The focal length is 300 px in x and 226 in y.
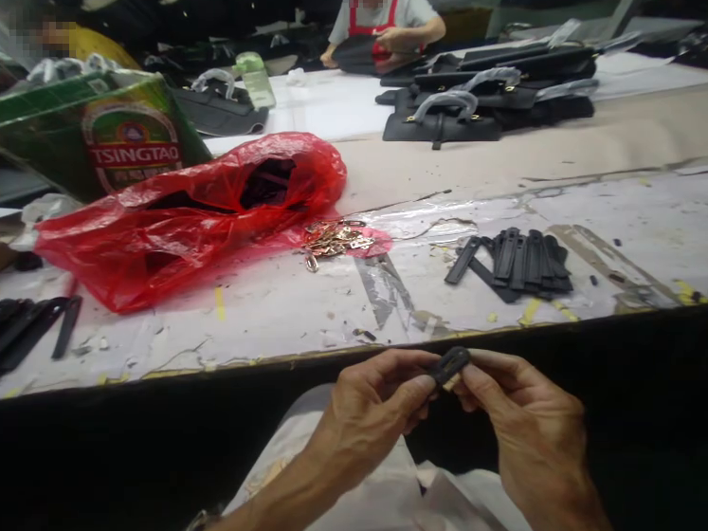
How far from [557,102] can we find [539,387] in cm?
87.0

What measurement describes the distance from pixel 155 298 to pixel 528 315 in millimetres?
516

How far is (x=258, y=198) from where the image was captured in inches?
22.95

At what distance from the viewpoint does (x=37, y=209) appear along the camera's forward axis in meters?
0.581

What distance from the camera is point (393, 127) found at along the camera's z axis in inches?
29.45

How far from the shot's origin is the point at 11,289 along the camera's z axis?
46.4 centimetres

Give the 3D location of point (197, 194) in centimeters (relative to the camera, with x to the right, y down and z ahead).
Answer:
(-24.2, -14.5, 43.4)

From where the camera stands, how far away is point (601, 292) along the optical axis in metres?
0.410

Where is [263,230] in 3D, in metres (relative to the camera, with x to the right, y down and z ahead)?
(-0.154, -0.081, 0.490)

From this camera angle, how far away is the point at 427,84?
0.753 m

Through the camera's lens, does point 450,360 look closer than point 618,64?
Yes

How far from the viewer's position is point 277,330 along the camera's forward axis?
1.327ft

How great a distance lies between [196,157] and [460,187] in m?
0.573

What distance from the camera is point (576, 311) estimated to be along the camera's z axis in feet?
1.303

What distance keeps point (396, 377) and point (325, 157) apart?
1.451 feet

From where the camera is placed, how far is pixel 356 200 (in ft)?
1.919

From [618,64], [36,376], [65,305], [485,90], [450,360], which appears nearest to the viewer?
[450,360]

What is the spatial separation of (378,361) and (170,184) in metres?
0.438

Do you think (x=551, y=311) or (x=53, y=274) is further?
(x=53, y=274)

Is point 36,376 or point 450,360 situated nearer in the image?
point 450,360

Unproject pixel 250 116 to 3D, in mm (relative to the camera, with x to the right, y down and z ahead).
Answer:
(-360, -684, 936)

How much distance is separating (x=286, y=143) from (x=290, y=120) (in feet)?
1.890

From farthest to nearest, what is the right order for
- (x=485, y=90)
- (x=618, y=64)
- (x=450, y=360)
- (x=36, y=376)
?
(x=618, y=64) → (x=485, y=90) → (x=36, y=376) → (x=450, y=360)
